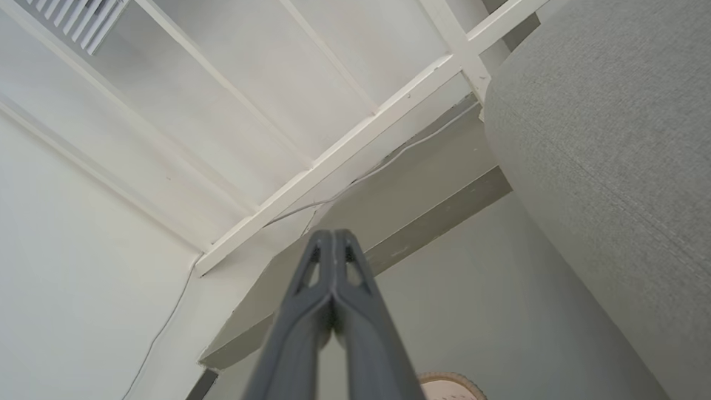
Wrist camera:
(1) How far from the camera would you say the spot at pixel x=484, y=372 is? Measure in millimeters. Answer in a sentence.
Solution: The spot at pixel x=484, y=372 appears at a camera distance of 531 mm.
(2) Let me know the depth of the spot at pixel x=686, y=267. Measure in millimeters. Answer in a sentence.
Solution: The spot at pixel x=686, y=267 lies at roughly 196 mm from the camera.
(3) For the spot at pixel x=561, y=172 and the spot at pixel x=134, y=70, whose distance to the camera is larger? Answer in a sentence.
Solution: Seen from the camera, of the spot at pixel x=561, y=172 and the spot at pixel x=134, y=70 the further one is the spot at pixel x=134, y=70.
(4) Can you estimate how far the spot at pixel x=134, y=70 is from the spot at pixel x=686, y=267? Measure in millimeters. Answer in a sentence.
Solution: The spot at pixel x=134, y=70 lies at a distance from the spot at pixel x=686, y=267 of about 1075 mm.
